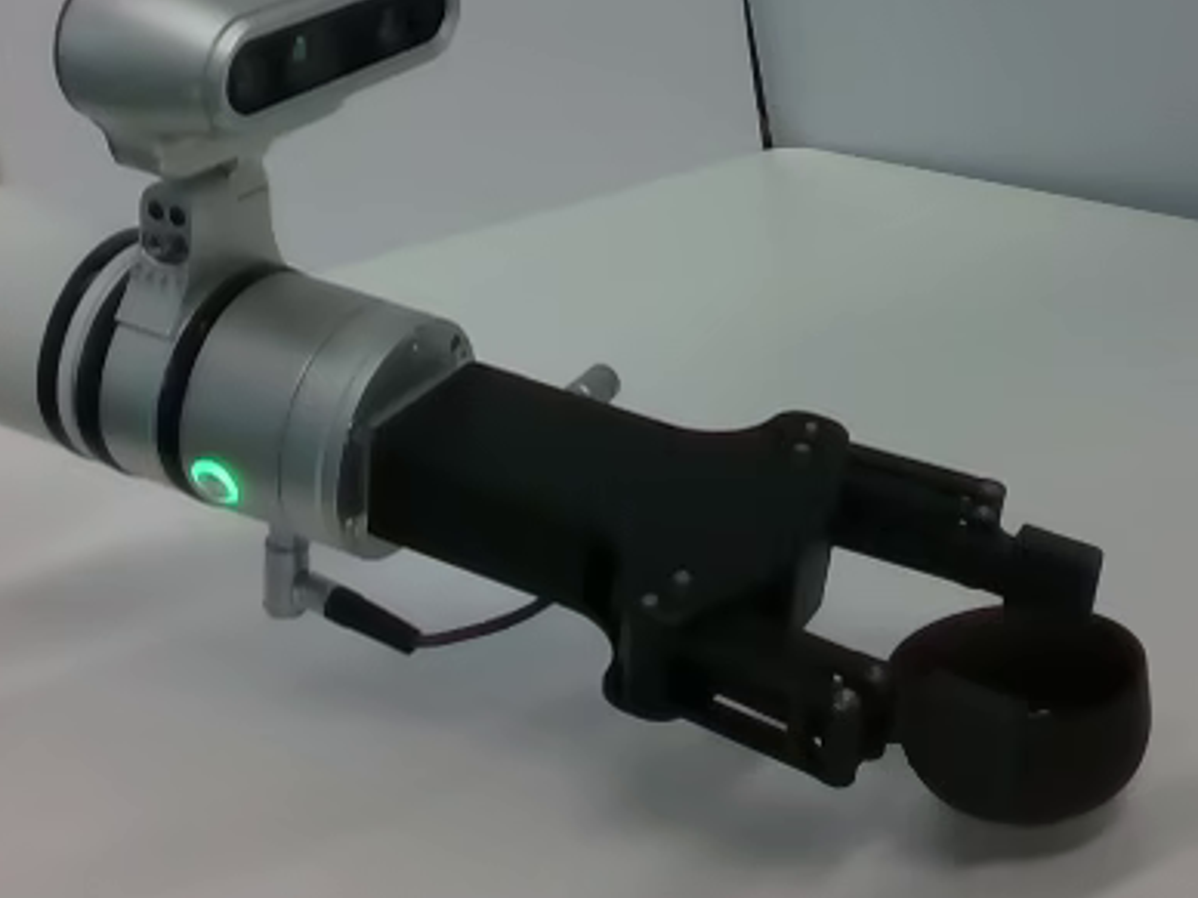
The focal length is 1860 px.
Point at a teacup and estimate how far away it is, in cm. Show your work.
Position in the image: (1020, 720)
Edges: (890, 715), (1150, 715)
Size in pixels = 1150 - 890 = 260 px
Physical size: about 5.1 cm
Depth = focal length * physical size / size in pixels = 1860 * 5.1 / 260 = 36.5 cm
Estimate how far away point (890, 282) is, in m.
0.763
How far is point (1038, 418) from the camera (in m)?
0.592
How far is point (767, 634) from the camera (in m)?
0.358
